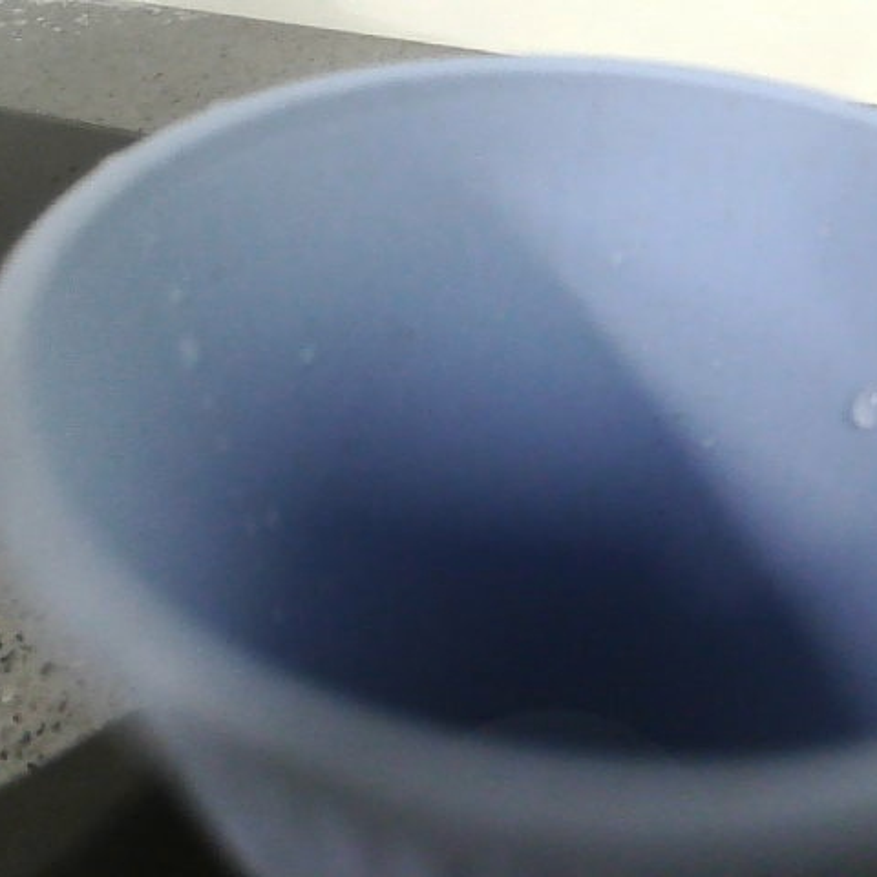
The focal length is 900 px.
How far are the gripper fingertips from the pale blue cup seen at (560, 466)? 2.6 centimeters away.
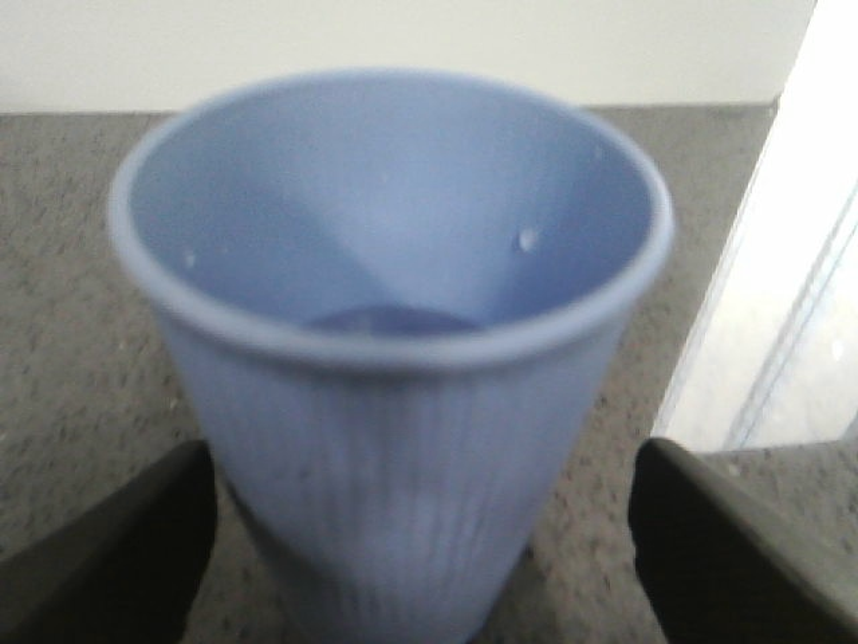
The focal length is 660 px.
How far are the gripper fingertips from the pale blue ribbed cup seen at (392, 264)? 5.5 centimeters away.
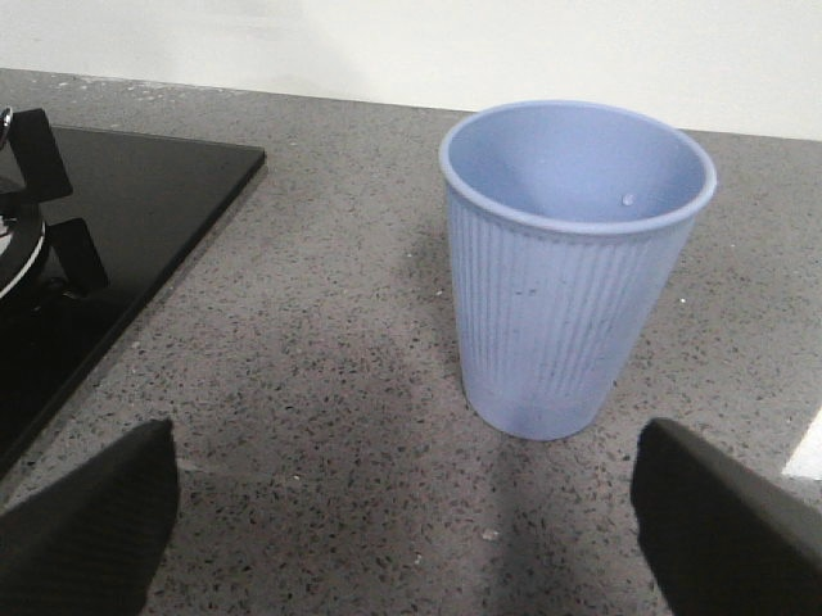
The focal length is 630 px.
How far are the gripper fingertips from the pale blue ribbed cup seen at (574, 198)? 14.9 centimeters away.
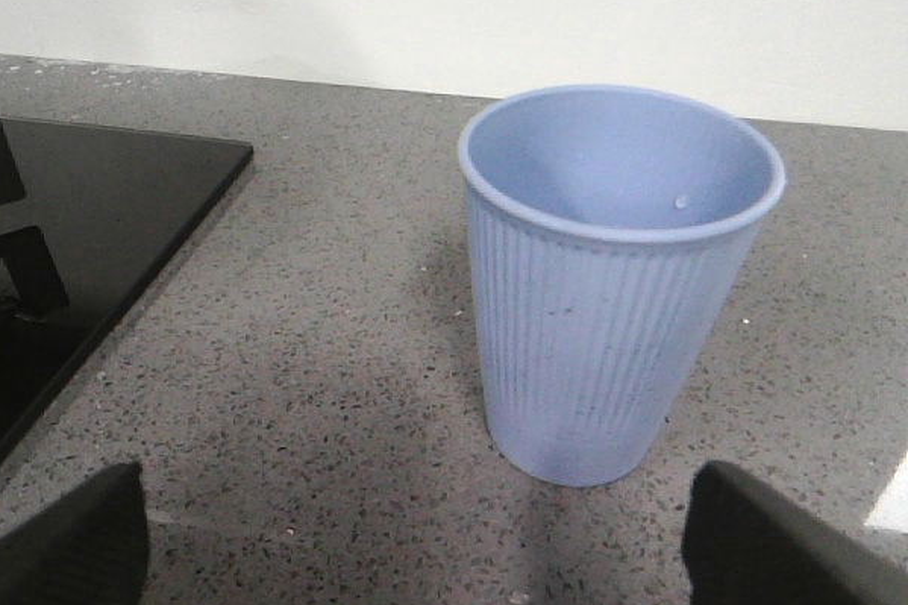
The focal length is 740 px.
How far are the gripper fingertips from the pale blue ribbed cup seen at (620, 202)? 14.9 centimeters away.
